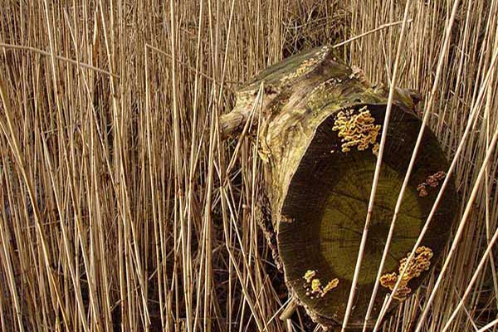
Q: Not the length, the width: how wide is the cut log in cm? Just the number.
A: 40
